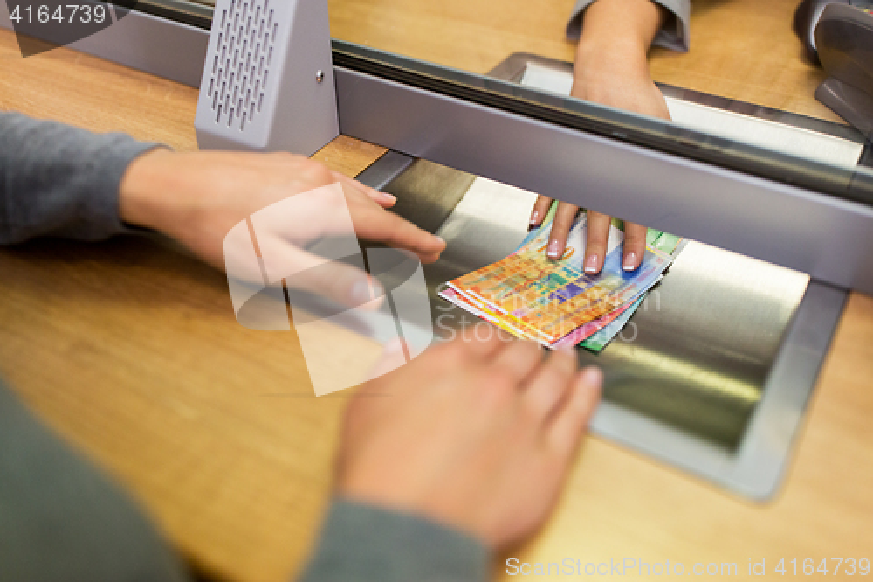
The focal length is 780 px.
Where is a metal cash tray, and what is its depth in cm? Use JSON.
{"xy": [673, 346], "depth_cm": 53.1}
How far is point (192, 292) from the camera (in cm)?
47.4
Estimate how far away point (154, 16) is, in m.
0.646
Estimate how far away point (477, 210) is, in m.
0.646
